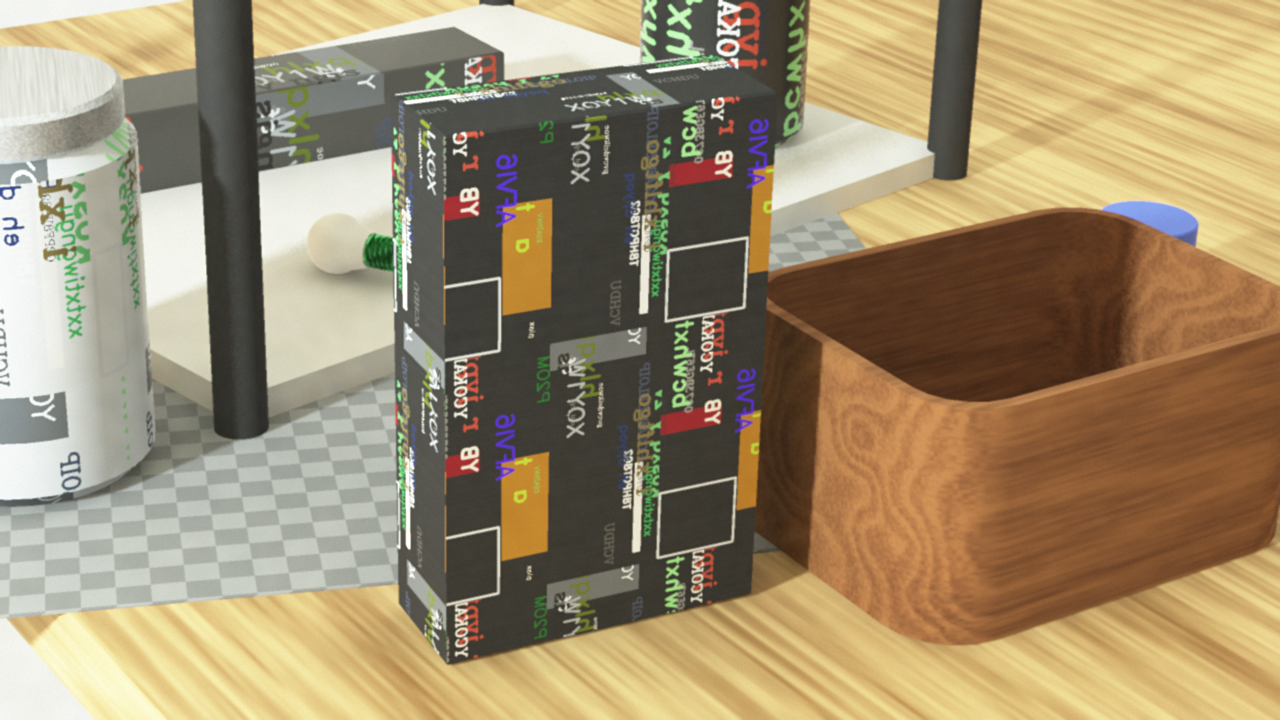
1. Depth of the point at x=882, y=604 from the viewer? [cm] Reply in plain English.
The range from the camera to the point at x=882, y=604 is 74.9 cm.
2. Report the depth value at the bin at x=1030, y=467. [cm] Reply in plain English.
The range from the camera to the bin at x=1030, y=467 is 72.5 cm.
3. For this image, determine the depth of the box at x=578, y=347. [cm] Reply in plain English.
The box at x=578, y=347 lies at roughly 70.0 cm from the camera.
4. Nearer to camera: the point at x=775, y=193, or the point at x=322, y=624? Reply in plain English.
The nearer to the camera, of the point at x=775, y=193 and the point at x=322, y=624, is the point at x=322, y=624.
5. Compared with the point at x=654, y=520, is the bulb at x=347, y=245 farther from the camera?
yes
